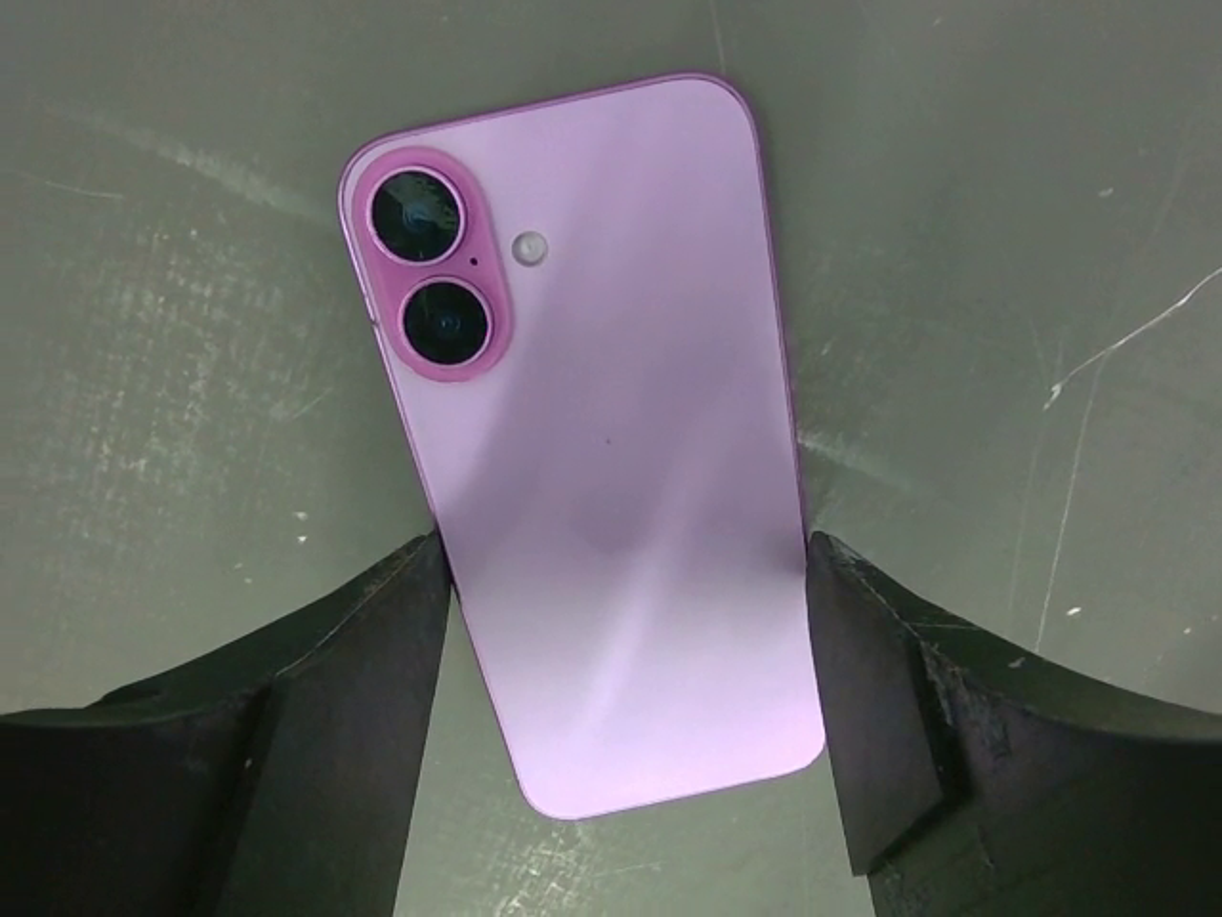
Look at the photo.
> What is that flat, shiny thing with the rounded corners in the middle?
It's a smartphone, seen from the back.
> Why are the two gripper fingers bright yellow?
They aren't yellow; they're black.
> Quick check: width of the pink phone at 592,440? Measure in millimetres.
about 70 mm
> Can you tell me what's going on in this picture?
A pinkish-purple smartphone lies back side up between two dark gripper fingers, over a scuffed grey-green surface.
